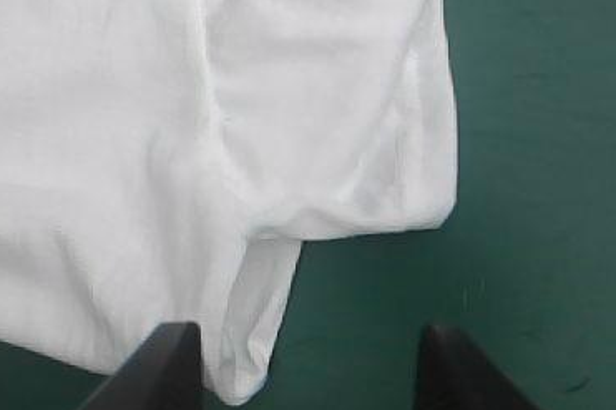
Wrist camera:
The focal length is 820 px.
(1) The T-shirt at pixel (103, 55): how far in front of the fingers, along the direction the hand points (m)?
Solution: About 0.182 m.
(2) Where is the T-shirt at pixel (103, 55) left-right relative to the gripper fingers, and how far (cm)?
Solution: 7.1 cm to the left.
